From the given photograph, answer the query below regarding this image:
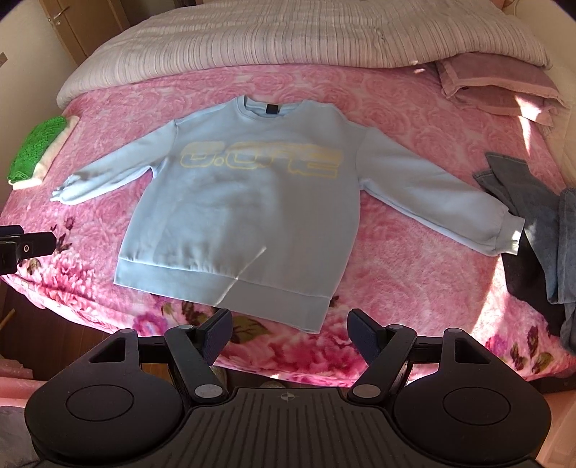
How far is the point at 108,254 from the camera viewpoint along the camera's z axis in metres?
0.481

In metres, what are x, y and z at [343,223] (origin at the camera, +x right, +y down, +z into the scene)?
(0.095, -0.050, 0.458)

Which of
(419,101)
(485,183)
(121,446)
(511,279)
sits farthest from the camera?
(419,101)

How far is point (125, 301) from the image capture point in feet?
1.454

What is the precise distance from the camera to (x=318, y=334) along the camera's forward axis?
1.327ft

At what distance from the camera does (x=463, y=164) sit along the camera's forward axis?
520mm

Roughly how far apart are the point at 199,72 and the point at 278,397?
0.955 m

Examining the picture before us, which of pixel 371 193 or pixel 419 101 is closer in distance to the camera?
pixel 371 193

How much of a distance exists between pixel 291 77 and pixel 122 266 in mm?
660

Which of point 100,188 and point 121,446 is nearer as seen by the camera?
point 121,446

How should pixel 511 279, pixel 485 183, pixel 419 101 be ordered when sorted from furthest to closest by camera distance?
1. pixel 419 101
2. pixel 485 183
3. pixel 511 279

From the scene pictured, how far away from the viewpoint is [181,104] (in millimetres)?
660

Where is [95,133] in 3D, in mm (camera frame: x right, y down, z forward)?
(-641, -395, 662)

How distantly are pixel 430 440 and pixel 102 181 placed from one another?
755mm

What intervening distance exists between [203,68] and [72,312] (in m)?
0.813

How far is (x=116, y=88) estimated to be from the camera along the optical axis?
752mm

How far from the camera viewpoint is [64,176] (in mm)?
594

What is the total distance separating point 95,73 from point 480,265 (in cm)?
137.2

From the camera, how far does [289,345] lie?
0.403 m

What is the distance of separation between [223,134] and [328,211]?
32.8cm

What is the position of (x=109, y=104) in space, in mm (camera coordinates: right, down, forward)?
(-657, -543, 719)

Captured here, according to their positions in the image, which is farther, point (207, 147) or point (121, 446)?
point (207, 147)

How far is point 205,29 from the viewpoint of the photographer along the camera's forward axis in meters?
0.680
